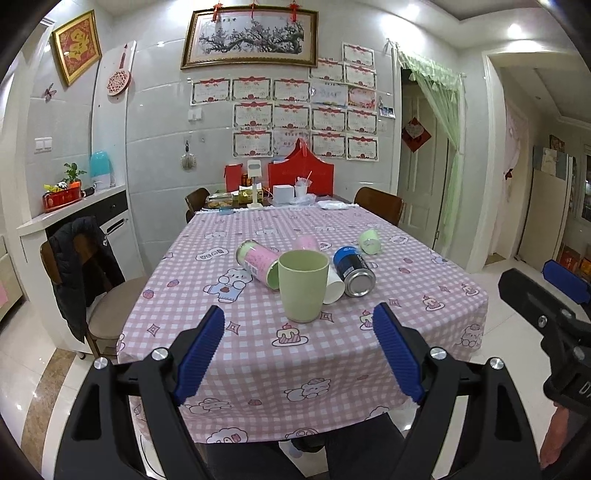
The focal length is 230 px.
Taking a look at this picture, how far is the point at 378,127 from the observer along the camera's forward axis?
1.559m

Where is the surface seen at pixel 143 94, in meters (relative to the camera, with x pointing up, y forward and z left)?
(1.104, 1.075, 1.118)

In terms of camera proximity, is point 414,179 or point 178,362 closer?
point 178,362

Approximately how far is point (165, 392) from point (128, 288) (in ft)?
3.973

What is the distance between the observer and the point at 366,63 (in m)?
1.316

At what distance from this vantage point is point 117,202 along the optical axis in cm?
119.1

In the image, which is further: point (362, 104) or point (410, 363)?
point (362, 104)

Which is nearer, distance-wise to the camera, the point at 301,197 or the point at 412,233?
the point at 301,197

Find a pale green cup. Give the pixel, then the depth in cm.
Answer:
(302, 286), 32.9 cm

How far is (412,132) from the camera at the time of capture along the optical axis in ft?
7.146

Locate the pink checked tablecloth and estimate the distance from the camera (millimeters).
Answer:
(295,354), 304 millimeters

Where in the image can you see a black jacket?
[79, 269]

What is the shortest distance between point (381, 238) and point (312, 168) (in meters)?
0.805

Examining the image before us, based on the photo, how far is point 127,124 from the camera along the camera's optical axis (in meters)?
1.138

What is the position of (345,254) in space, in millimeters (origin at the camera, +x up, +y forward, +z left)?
(-15, 479, -101)

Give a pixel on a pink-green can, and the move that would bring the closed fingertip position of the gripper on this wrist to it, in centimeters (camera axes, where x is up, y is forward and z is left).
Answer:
(258, 263), offset (0.2, 32.0, 7.9)

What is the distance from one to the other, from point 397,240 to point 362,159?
113.3 centimetres

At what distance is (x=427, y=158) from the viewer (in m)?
2.142

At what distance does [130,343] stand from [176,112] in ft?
5.097

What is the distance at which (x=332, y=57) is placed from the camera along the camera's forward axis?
1.262 meters

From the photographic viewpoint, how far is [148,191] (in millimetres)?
1377
